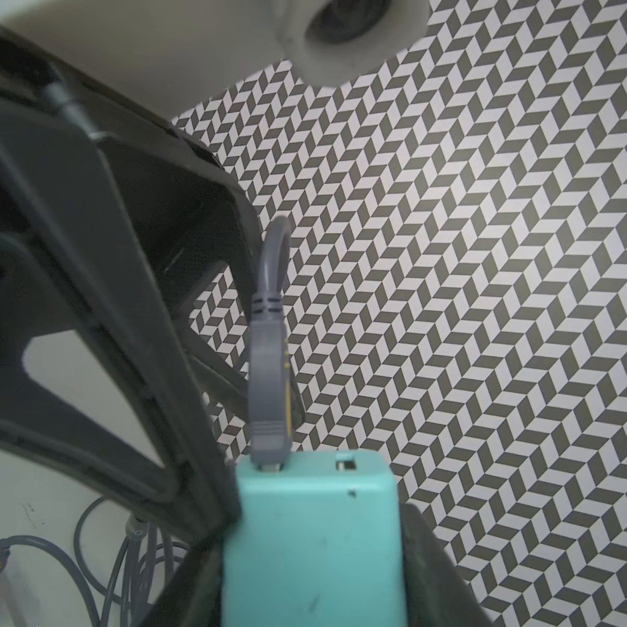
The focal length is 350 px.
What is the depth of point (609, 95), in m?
0.438
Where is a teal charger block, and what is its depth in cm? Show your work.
Location: (314, 543)
Endpoints: (226, 538), (401, 538)
Span in the image = 401 − 226 = 175 px
Real span ≈ 3.8 cm
Depth = focal length × real span / span in the image = 350 × 3.8 / 175 = 7.6 cm
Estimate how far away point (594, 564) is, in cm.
40.9
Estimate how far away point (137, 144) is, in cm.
8.4
